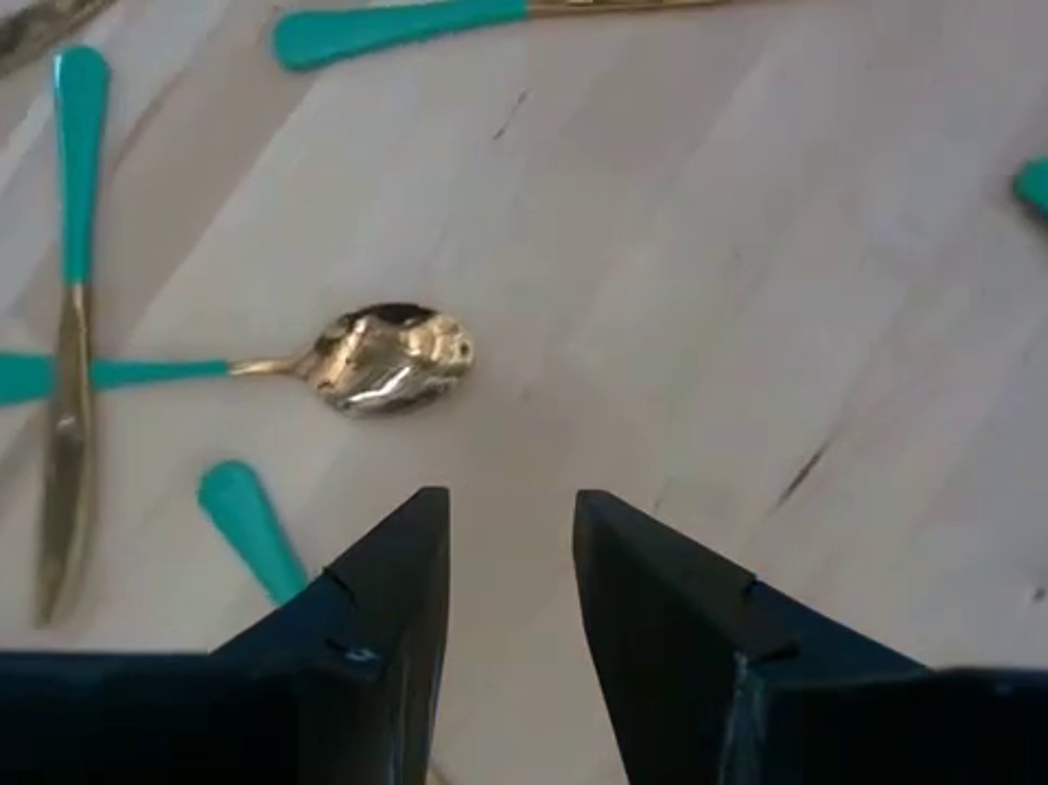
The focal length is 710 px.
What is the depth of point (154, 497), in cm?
26.7
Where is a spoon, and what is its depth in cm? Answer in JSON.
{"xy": [309, 364], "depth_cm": 26.5}
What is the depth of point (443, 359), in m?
0.238
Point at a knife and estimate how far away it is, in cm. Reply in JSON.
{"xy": [68, 329], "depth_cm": 27.5}
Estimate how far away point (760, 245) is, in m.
0.262
